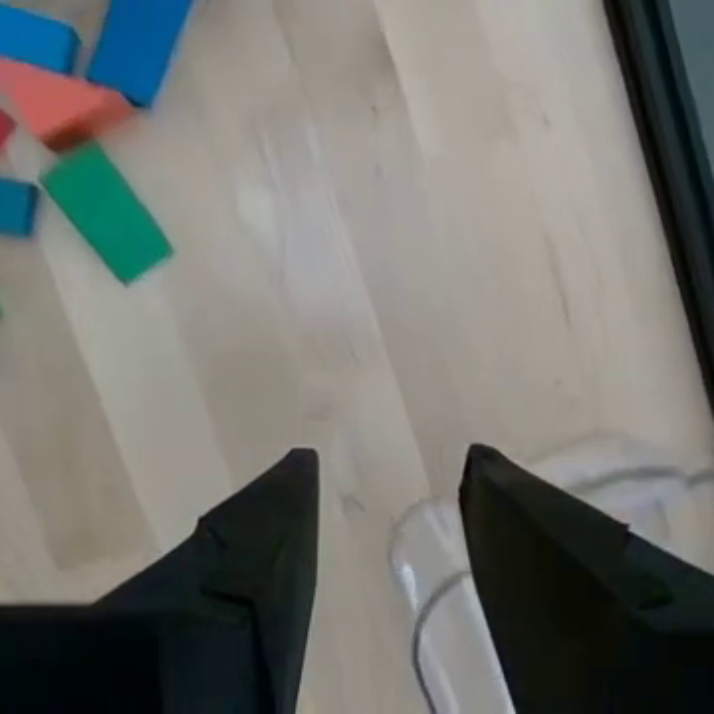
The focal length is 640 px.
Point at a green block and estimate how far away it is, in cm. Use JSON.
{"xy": [88, 189], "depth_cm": 28.4}
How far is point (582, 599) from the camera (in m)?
0.07
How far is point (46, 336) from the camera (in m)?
0.30
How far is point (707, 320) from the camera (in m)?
0.33
